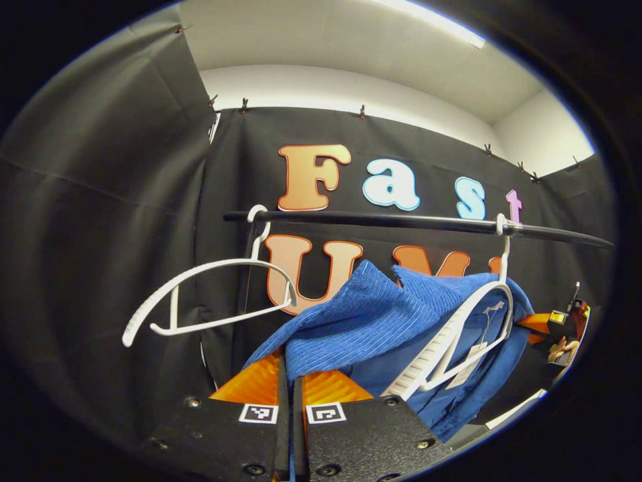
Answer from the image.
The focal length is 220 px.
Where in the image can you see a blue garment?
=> x=357, y=321
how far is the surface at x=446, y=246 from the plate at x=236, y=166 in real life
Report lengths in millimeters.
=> no plate in this image
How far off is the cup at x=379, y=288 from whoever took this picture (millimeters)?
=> not in frame
